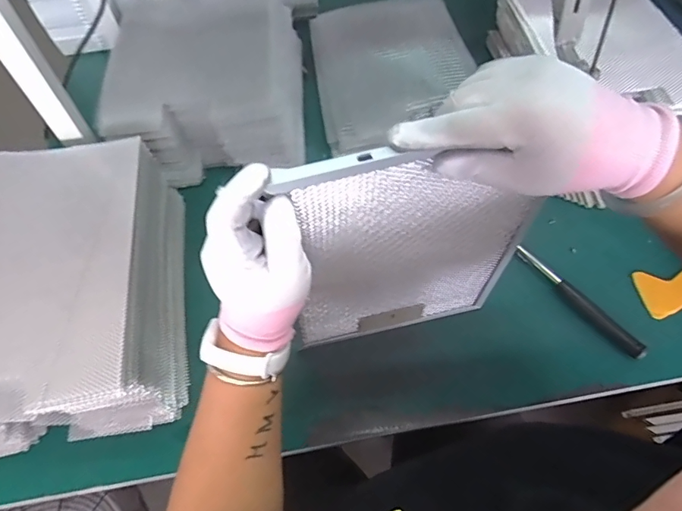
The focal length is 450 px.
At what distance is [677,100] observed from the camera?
27.16 inches

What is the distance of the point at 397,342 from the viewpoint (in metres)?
0.648

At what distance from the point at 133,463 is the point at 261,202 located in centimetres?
43.6

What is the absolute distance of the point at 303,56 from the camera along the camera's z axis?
0.871 metres

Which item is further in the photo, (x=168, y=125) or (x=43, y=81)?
(x=168, y=125)

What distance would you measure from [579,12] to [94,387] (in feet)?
1.723

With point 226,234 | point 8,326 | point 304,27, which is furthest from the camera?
point 304,27

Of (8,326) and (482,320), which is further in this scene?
(482,320)

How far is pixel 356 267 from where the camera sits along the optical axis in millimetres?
426

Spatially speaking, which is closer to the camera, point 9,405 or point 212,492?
point 212,492

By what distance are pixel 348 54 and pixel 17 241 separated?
1.900 ft

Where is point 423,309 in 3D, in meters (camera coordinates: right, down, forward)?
(0.108, 0.070, 0.577)

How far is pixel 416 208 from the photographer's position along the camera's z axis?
1.200 feet

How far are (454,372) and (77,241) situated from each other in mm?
512

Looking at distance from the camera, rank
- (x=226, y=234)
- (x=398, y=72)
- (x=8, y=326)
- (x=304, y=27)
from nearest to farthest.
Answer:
(x=226, y=234), (x=8, y=326), (x=398, y=72), (x=304, y=27)

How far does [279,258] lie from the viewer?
12.11 inches

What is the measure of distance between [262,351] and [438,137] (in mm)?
199

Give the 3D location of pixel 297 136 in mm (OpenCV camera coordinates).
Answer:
(-71, -194, 741)

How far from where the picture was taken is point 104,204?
55.7cm

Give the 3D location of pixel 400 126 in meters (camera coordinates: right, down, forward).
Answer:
(0.038, -0.083, 0.289)

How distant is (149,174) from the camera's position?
60.1 centimetres

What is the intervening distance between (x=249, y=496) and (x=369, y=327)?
263 millimetres

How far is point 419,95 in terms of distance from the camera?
0.740m
